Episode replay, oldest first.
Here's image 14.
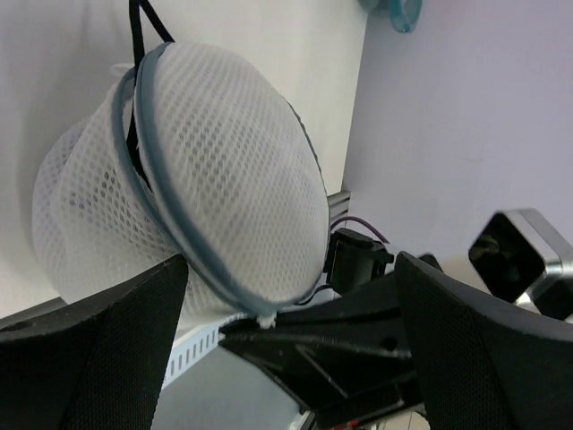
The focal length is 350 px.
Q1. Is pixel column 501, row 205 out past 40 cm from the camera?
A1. Yes

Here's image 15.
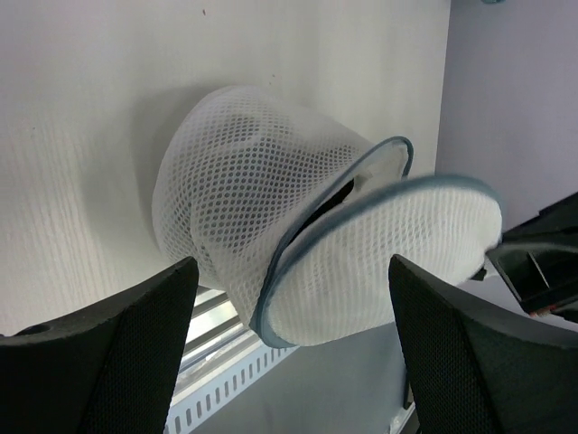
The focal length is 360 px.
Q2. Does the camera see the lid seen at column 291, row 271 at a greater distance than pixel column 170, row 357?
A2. Yes

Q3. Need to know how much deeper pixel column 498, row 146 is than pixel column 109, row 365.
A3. 62.3 cm

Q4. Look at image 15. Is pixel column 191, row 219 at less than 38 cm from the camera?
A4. Yes

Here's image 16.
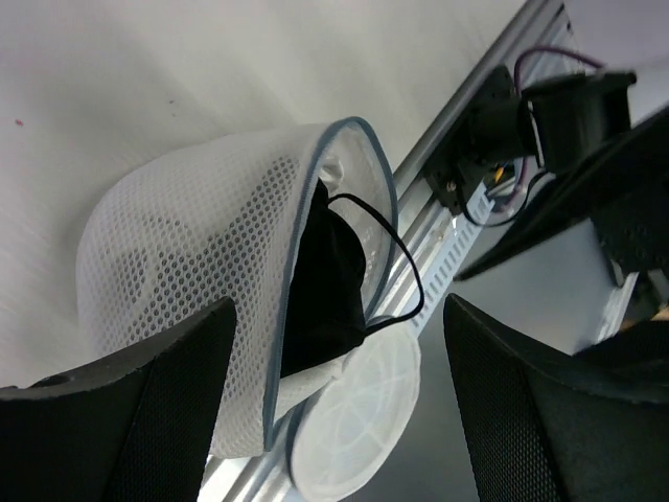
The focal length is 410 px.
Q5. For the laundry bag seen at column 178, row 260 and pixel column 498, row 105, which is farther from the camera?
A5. Pixel column 498, row 105

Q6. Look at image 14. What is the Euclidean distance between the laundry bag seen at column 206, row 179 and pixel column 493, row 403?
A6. 12.0 cm

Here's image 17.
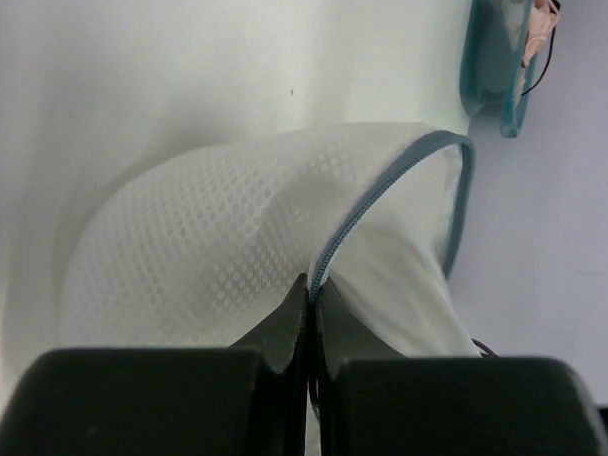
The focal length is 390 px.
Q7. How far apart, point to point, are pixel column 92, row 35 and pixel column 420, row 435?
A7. 17.5 cm

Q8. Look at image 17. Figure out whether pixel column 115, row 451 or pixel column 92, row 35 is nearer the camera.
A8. Pixel column 115, row 451

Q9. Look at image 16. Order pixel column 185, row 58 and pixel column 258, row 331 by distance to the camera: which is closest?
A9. Pixel column 258, row 331

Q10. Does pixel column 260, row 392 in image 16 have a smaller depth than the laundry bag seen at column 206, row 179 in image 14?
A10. No

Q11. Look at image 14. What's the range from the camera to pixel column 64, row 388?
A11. 7.1 cm

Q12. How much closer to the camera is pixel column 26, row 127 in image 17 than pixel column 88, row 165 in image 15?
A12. 7.9 cm

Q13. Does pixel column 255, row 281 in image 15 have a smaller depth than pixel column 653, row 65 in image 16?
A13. Yes

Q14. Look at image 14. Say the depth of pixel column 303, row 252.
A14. 19.6 cm

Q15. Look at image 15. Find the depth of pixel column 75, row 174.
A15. 21.1 cm

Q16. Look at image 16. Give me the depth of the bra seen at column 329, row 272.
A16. 24.2 cm

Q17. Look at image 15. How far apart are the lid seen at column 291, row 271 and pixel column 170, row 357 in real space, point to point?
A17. 7.7 cm

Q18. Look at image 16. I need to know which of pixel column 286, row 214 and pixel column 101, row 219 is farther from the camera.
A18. Pixel column 101, row 219

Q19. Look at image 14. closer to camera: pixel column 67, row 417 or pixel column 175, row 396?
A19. Pixel column 67, row 417

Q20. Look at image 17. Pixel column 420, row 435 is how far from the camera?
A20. 3.0 cm

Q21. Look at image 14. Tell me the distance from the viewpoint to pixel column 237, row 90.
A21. 17.8 cm

